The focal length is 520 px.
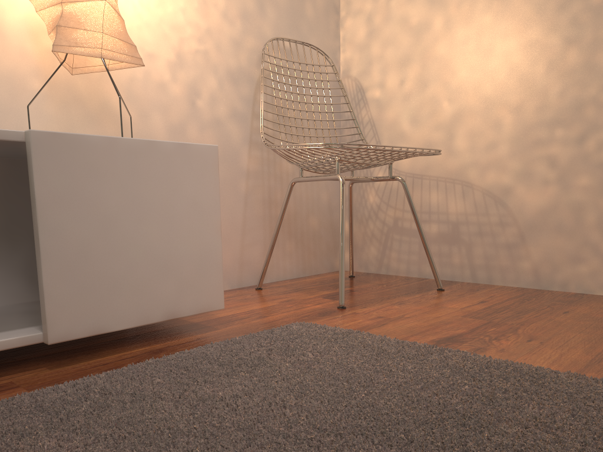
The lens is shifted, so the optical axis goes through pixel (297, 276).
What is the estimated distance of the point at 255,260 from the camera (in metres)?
1.94

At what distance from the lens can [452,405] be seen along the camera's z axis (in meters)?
0.73

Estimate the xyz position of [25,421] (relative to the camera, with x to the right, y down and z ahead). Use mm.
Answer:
(-365, 194, 695)

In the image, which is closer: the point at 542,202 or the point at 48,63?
the point at 48,63

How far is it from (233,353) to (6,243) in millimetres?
672

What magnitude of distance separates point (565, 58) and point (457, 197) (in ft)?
1.80

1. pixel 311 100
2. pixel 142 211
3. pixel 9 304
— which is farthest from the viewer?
pixel 311 100

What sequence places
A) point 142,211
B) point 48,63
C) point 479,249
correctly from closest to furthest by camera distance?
point 142,211
point 48,63
point 479,249

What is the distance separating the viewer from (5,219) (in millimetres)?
1249

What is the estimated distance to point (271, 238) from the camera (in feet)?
6.54

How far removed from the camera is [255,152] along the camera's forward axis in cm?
190

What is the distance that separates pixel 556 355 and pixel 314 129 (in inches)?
55.3

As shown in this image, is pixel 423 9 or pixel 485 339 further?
pixel 423 9

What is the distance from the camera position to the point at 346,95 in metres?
1.99

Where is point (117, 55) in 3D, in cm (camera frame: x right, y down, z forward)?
(-42, -52, 122)

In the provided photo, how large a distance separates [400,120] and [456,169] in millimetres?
312

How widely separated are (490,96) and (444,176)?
311 millimetres

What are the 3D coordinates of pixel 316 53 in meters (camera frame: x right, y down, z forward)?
(0.08, -0.90, 2.09)

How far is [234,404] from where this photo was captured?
0.74 m

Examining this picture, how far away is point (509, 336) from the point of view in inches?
45.7

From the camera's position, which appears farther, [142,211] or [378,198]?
[378,198]

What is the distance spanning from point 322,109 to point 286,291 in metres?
0.83

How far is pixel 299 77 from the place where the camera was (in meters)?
1.90
